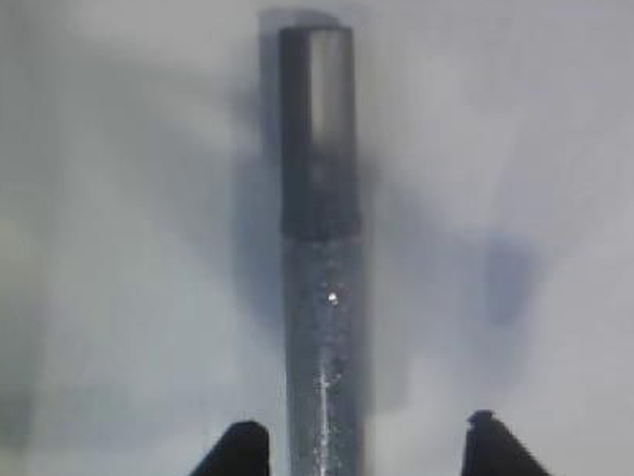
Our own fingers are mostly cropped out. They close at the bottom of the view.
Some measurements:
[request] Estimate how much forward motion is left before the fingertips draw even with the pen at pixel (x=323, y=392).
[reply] 1.7 centimeters
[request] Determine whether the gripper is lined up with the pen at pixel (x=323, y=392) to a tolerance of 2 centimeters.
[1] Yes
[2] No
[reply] 1
